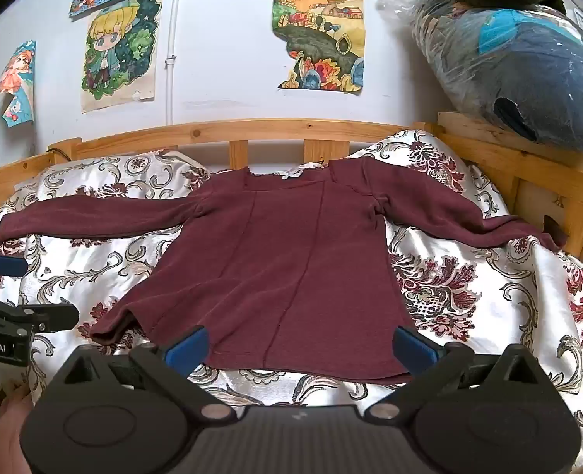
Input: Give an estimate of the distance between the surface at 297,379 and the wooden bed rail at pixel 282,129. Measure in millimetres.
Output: 603 millimeters
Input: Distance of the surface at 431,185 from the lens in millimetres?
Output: 441 millimeters
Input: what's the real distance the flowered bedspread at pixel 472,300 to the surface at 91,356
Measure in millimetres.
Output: 347 millimeters
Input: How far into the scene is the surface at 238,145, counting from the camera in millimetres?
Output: 688 millimeters
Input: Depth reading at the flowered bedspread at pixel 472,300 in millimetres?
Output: 279 millimeters
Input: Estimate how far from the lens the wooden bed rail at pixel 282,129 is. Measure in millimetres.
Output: 681 millimeters
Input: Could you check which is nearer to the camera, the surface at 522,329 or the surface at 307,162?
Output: the surface at 522,329
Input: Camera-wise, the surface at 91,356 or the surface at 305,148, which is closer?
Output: the surface at 91,356
